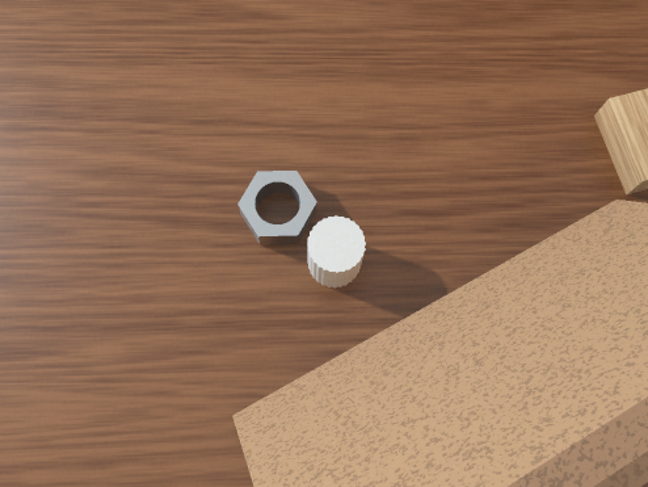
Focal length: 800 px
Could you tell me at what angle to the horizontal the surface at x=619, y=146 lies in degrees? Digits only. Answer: 90
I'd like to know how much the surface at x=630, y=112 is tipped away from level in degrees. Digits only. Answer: 0
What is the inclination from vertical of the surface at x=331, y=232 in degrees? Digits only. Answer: 90
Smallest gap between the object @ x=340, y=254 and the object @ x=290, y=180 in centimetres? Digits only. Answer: 0.5
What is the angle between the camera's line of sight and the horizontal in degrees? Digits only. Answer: 76
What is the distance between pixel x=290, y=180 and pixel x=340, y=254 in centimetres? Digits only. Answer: 4.0
